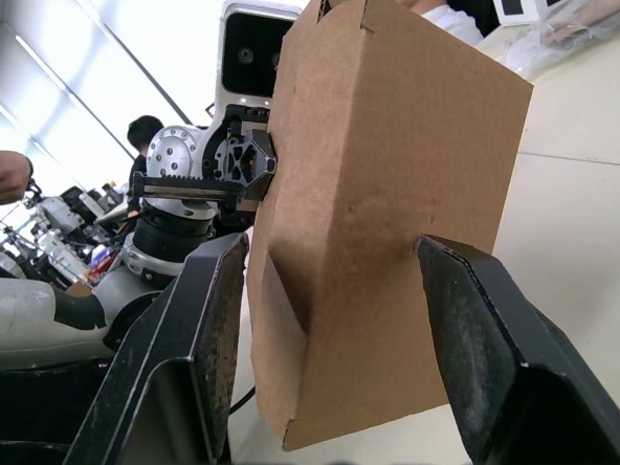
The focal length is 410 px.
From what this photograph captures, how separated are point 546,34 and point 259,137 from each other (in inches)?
23.21

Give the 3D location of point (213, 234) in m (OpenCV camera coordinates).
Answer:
(-0.086, 0.001, 0.364)

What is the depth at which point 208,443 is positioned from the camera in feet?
0.223

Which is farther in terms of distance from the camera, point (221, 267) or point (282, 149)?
point (282, 149)

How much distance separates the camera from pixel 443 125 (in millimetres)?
104

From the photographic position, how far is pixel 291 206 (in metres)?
0.103

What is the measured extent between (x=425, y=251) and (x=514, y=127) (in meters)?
0.057

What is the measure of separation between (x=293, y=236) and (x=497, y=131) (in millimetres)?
66

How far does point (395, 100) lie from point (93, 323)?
325 millimetres

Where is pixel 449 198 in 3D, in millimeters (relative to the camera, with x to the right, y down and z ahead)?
(37, -9, 111)

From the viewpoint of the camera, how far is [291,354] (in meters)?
0.098

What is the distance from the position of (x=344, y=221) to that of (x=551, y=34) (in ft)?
2.067

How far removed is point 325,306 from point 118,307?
0.932 ft

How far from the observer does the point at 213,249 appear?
79 mm

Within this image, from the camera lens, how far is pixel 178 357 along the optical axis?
59mm

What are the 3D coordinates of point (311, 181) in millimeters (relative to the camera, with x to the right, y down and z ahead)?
(0, -12, 98)

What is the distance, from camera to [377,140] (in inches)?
3.73

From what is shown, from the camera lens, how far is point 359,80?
89mm

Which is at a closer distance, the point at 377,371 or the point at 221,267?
the point at 221,267

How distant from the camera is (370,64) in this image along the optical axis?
0.293ft
